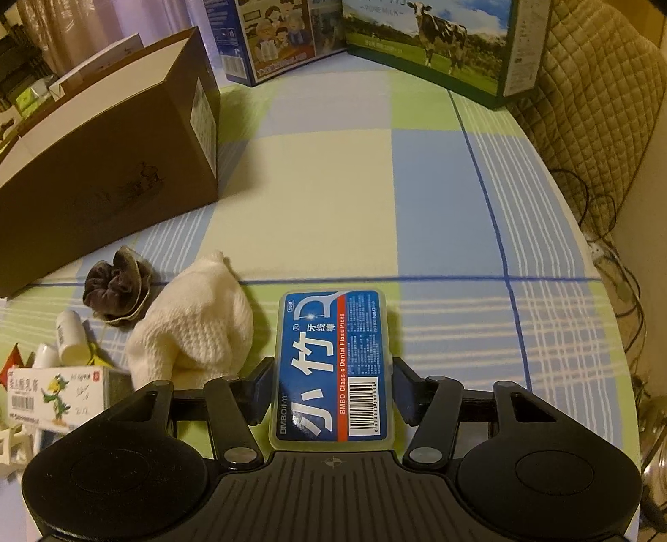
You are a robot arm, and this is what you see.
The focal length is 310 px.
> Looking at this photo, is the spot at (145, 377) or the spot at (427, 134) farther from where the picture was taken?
The spot at (427, 134) sits farther back.
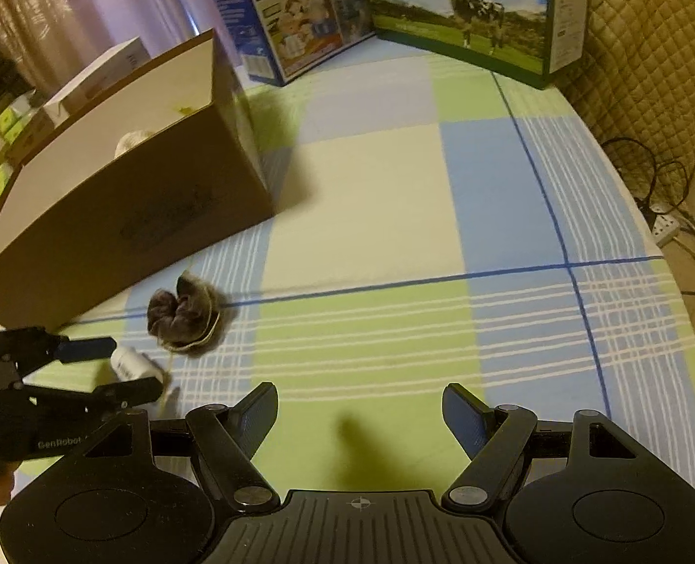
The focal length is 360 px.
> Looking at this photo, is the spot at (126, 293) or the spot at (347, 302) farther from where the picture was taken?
The spot at (126, 293) sits farther back.
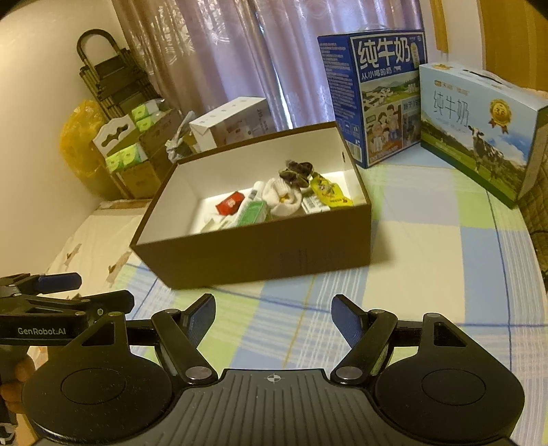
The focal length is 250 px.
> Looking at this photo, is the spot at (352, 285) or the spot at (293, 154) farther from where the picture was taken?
The spot at (293, 154) sits farther back.
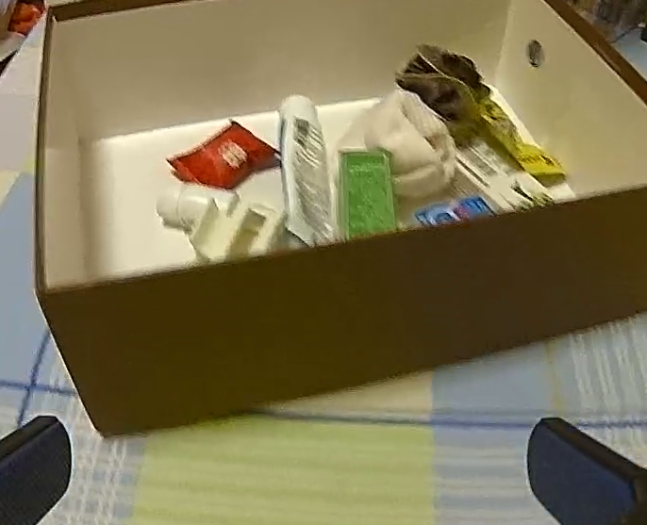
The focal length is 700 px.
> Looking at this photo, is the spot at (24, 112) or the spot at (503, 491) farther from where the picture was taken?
The spot at (24, 112) sits farther back.
